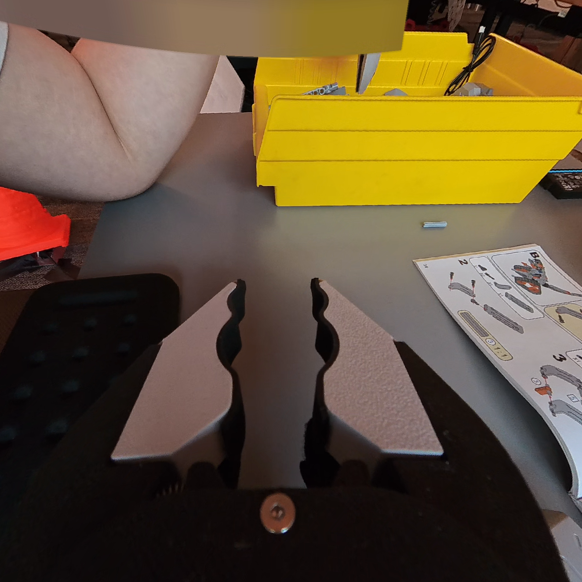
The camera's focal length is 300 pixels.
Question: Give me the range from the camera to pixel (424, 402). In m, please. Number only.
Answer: 0.074

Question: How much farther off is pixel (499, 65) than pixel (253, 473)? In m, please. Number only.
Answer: 0.217

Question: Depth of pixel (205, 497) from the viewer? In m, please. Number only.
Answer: 0.050

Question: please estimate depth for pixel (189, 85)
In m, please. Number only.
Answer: 0.256

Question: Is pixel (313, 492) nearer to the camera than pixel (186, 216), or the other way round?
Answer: pixel (313, 492)

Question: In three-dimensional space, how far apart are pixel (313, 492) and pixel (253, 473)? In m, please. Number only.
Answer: 0.119

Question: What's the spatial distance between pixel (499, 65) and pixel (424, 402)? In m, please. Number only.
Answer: 0.463

